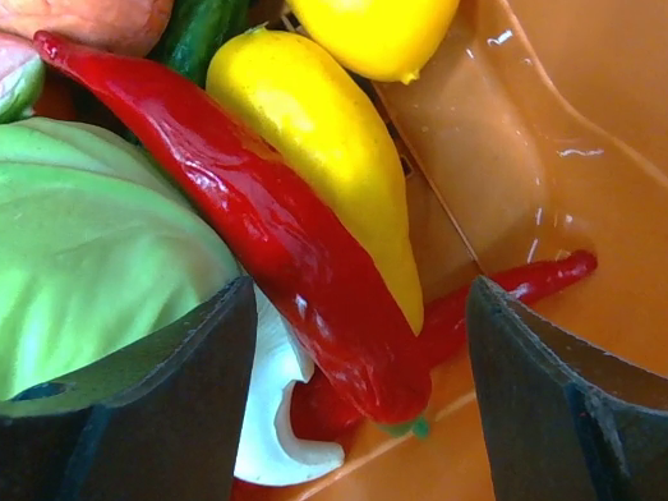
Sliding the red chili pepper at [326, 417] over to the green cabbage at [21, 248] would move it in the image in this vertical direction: up.
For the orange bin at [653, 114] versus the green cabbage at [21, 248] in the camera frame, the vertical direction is up.
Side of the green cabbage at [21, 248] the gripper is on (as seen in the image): right
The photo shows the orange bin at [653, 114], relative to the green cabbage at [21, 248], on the right.
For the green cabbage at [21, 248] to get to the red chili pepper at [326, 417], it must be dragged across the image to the right.
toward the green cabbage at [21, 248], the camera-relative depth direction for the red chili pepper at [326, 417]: closer
